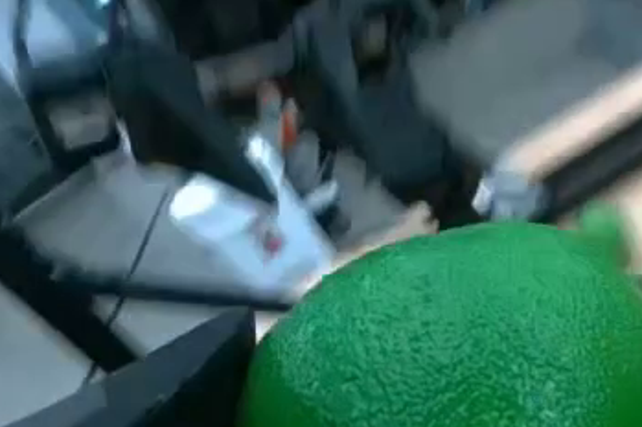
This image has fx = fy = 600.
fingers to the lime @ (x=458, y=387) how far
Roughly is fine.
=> Approx. 3cm.
